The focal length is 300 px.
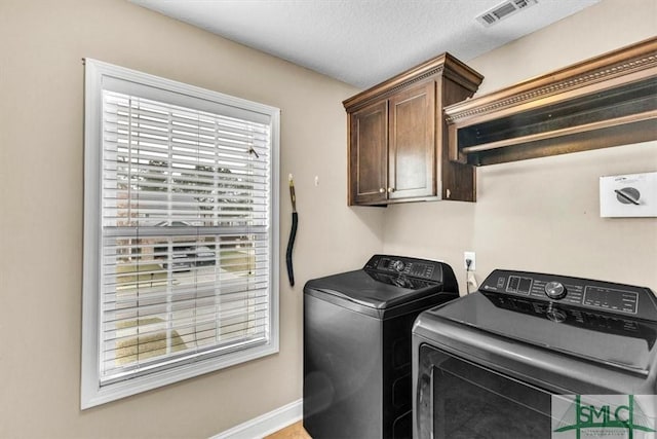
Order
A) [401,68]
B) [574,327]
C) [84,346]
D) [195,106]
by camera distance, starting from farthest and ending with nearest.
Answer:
[401,68]
[195,106]
[84,346]
[574,327]

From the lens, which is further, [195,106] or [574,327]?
[195,106]

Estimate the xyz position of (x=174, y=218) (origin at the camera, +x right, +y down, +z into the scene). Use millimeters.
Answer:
(-830, -6, 1624)

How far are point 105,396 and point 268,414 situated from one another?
0.94 m

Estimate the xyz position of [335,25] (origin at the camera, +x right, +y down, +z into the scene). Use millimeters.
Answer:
(36, -1055, 1644)

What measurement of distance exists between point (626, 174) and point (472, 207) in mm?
724

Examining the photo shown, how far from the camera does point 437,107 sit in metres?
1.71

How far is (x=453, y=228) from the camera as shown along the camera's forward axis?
80.7 inches

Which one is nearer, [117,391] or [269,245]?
[117,391]

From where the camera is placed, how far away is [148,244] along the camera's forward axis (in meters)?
1.57

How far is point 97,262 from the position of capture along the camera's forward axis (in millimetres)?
1415

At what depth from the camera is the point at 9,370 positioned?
1.25 metres

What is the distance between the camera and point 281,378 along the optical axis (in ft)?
6.62

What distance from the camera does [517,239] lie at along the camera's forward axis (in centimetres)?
173

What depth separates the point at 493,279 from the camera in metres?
1.71

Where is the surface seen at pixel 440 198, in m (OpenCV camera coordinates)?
(0.63, -0.12, 1.70)

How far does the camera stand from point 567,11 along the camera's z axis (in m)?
1.53

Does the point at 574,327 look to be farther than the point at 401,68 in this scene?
No

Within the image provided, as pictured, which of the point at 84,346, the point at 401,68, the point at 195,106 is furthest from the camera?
the point at 401,68

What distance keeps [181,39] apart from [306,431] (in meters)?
2.49

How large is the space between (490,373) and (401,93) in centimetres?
159

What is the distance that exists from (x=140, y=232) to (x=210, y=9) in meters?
1.20

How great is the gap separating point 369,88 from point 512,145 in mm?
1066
